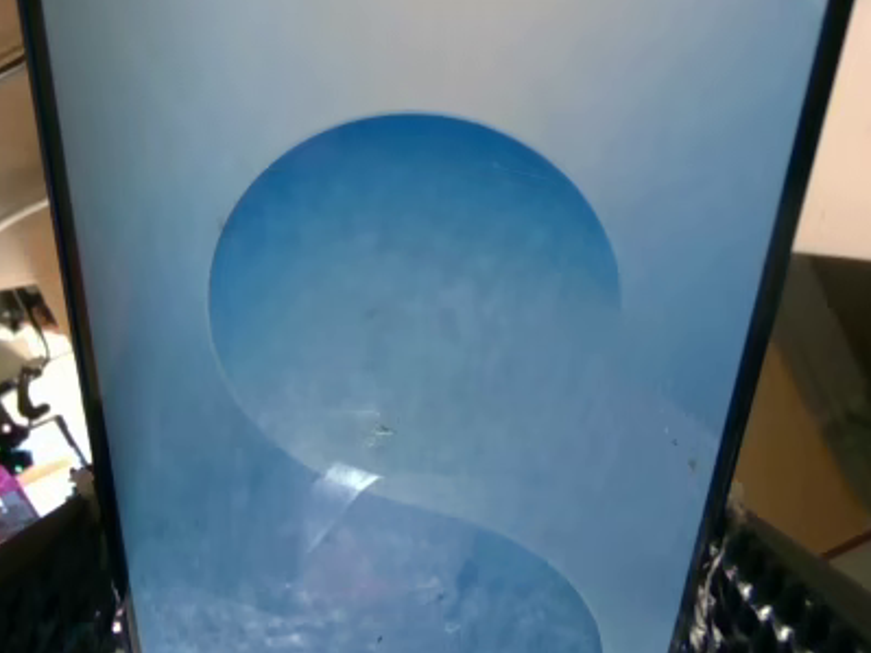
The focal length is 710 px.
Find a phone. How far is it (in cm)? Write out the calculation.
Pixel: (431, 108)
Endpoints: (66, 281), (780, 281)
Span in the image = 780 − 66 = 714 px
Actual span ≈ 7.9 cm
Depth = focal length × actual span / span in the image = 710 × 7.9 / 714 = 7.9 cm
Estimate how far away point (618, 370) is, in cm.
8.2
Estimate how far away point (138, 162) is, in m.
0.074
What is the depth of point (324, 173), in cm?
7.5
